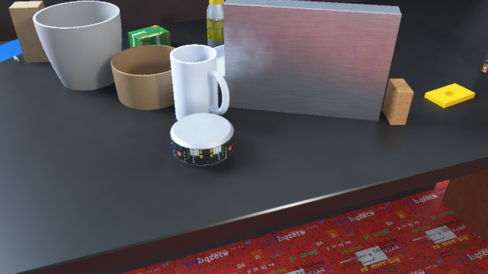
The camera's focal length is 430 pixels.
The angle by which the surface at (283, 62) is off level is 90 deg.
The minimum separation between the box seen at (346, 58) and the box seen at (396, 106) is 9 mm.
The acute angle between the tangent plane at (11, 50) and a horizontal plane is 11 deg.
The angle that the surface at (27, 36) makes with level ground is 90 deg.
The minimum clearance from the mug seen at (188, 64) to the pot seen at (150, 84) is 15 mm.
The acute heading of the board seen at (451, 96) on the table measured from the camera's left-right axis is 29 deg.
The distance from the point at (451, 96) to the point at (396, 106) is 154 mm.
